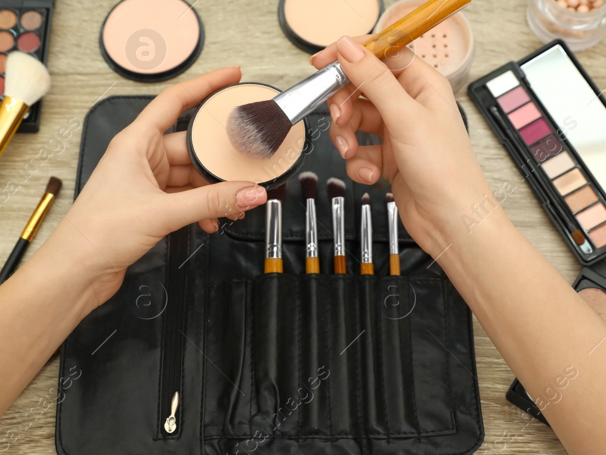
(1) What's the depth to the black leather brush roll near <268, 342>? [cm] Number only.
Solution: 48.7
